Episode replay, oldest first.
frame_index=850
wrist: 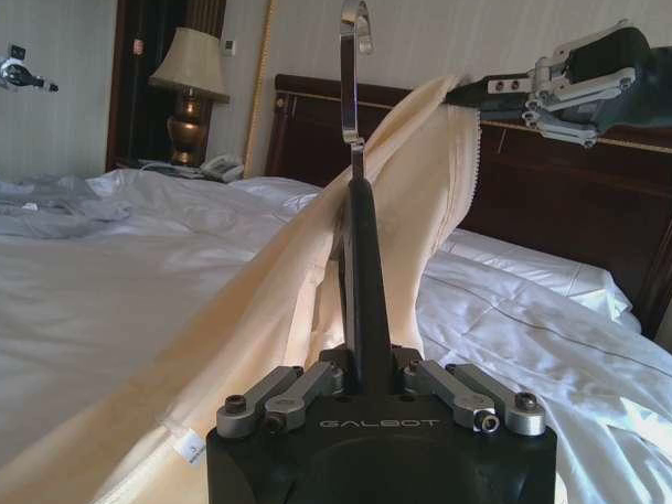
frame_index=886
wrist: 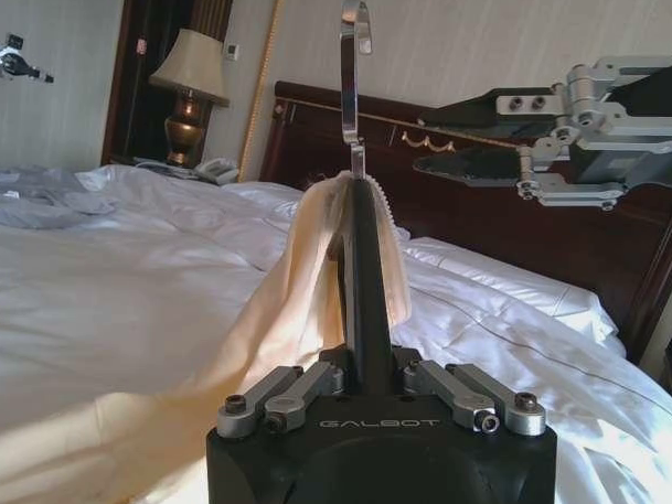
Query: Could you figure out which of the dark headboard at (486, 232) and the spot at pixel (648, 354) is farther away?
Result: dark headboard at (486, 232)
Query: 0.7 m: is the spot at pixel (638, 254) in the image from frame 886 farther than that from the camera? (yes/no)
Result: yes
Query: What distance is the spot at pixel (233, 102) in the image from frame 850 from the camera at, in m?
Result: 2.59
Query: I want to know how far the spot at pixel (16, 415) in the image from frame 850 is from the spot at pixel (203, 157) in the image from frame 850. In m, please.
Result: 2.45
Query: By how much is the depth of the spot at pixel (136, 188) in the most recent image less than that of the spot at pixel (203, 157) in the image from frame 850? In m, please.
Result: 1.26
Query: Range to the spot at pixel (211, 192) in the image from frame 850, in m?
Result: 1.51
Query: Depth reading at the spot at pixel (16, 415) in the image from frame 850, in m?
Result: 0.41
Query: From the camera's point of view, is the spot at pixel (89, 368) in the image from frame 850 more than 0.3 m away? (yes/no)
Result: yes
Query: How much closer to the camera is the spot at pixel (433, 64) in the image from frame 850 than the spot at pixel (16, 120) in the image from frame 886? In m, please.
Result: 1.05
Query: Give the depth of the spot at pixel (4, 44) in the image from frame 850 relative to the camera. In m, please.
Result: 2.77
